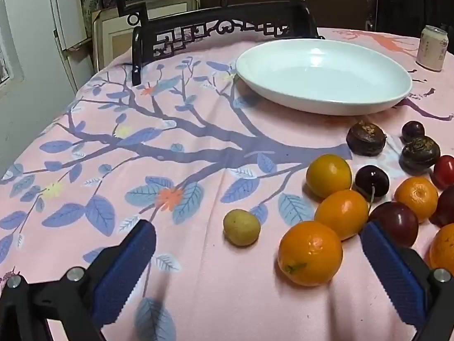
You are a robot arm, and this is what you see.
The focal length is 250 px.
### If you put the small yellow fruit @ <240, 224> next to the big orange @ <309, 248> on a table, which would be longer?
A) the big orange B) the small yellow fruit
A)

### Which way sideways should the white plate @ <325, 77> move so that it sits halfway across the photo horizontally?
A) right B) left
B)

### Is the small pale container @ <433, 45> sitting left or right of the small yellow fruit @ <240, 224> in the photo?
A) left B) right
B)

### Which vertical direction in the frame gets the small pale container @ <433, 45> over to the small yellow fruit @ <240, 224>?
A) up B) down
B)

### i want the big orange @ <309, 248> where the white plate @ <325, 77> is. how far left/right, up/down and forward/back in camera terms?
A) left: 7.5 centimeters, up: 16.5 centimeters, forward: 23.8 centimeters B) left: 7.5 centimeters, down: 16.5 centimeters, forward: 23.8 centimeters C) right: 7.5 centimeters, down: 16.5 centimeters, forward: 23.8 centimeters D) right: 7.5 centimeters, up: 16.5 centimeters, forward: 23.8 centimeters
D)

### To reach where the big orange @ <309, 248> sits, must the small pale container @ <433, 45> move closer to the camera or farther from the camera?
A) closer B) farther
A)

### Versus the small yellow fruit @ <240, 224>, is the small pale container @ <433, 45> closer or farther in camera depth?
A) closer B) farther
B)

